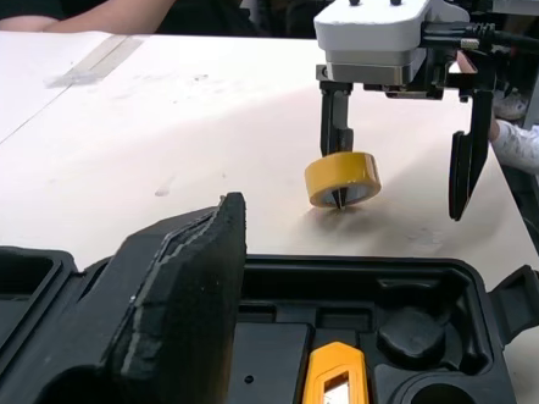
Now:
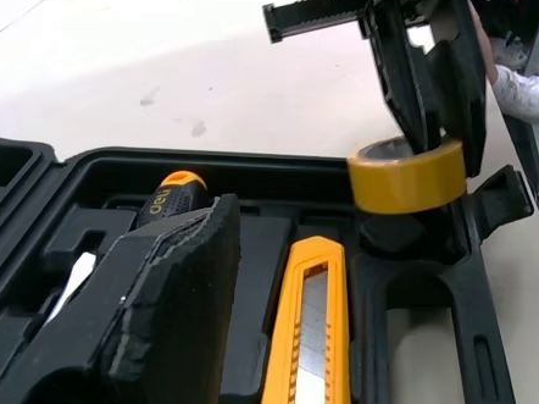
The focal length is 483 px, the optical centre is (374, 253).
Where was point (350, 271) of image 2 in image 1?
[371, 381]
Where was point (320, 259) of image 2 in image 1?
[340, 369]
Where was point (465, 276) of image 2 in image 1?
[489, 387]
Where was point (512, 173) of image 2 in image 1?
[531, 274]
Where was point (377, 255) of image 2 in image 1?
[397, 362]
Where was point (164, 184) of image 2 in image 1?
hidden
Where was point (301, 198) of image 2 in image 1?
[318, 298]
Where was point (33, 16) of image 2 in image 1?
[54, 107]
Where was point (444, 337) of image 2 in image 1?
out of view
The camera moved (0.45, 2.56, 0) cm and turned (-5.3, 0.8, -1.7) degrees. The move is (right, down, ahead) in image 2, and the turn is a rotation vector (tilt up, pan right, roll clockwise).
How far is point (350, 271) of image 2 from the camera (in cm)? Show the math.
In image 1: (371, 381)
Lens distortion: small
Corrected for the turn = (371, 381) rotated by (5.3, -0.8, 1.7) degrees = (361, 334)
Shift in y = 334 - 271 = 63 px
Pixels from centre = 334 - 253 = 81 px
Depth = (focal length * move down - pixels from centre * move ahead) / shift = (483 * 2.56 - 81 * 0) / 63 = (1236.48 - 0) / 63 = 1236.48 / 63 = 19.6 cm
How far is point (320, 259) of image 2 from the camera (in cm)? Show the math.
In image 1: (340, 369)
Lens distortion: small
Corrected for the turn = (340, 369) rotated by (5.3, -0.8, 1.7) degrees = (331, 322)
Shift in y = 322 - 259 = 63 px
Pixels from centre = 322 - 253 = 69 px
Depth = (focal length * move down - pixels from centre * move ahead) / shift = (483 * 2.56 - 69 * 0) / 63 = (1236.48 - 0) / 63 = 1236.48 / 63 = 19.6 cm
